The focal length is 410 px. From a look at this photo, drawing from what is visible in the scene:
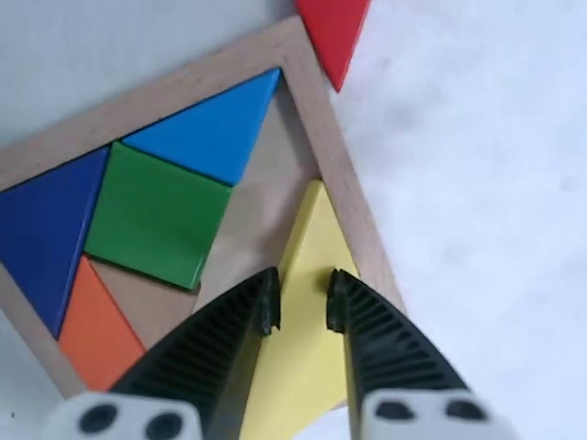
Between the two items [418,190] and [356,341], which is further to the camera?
[418,190]

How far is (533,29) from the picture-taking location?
11.1 centimetres

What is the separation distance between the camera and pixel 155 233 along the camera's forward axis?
12.5cm

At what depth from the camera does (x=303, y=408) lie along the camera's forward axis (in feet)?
0.49

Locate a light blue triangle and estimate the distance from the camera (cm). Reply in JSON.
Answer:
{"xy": [210, 119], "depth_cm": 11.5}

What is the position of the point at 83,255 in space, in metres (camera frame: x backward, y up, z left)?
(-0.127, -0.011, 0.067)

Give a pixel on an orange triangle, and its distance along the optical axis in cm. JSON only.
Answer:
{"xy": [101, 329], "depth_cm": 13.7}

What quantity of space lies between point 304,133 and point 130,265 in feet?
0.22

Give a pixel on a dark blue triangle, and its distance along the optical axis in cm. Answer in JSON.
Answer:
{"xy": [45, 229], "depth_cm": 12.3}

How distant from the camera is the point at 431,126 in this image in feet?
0.39

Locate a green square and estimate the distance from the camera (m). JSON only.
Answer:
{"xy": [157, 215], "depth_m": 0.123}

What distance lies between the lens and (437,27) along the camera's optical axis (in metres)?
0.11

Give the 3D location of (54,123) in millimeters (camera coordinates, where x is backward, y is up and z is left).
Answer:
(-119, 28, 71)

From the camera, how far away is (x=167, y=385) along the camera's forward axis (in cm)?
8.2

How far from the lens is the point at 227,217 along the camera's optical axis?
0.13m

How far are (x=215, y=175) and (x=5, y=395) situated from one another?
0.391ft

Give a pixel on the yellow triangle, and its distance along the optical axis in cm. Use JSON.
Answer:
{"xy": [313, 238], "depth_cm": 12.6}

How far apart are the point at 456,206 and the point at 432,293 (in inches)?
1.22

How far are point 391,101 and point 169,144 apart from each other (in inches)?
2.51

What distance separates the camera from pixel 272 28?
109mm
